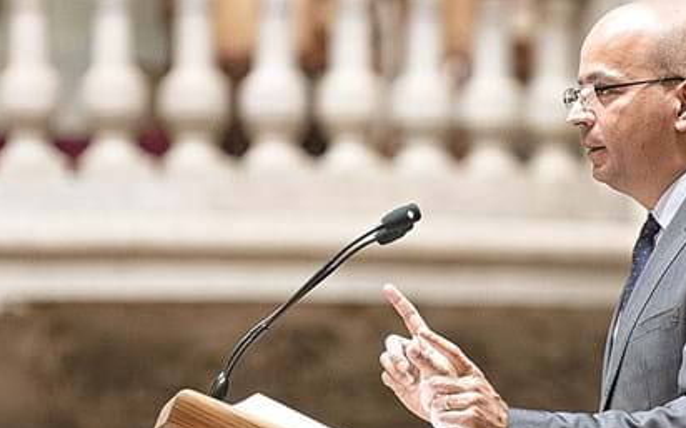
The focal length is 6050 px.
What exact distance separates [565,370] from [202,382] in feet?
3.21

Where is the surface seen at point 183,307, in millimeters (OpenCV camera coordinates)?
(-411, 241, 15639)

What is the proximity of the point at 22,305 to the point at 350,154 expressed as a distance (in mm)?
944

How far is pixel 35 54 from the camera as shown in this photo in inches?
619

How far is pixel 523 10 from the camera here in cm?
1630

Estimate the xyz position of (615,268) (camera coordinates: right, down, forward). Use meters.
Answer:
(0.70, 0.14, 15.64)

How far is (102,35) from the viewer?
51.5 ft

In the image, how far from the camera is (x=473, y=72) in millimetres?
16002

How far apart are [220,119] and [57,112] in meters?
1.05

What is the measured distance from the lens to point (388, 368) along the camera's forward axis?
692 cm

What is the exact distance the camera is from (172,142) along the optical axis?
15.8 m

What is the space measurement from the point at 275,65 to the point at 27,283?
919 mm

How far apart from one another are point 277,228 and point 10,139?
32.5 inches

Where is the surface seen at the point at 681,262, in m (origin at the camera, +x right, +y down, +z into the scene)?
(0.40, 0.06, 7.19)

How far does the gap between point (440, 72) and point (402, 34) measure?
237 millimetres

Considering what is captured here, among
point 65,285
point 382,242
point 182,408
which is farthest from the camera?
point 65,285

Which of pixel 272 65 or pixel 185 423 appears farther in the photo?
pixel 272 65

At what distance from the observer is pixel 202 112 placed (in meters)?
15.5

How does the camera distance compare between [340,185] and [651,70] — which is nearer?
[651,70]

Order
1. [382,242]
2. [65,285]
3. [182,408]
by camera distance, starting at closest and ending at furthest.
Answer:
1. [182,408]
2. [382,242]
3. [65,285]

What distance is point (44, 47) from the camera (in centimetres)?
1576

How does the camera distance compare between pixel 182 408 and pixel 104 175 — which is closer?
pixel 182 408

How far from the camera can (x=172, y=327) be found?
627 inches
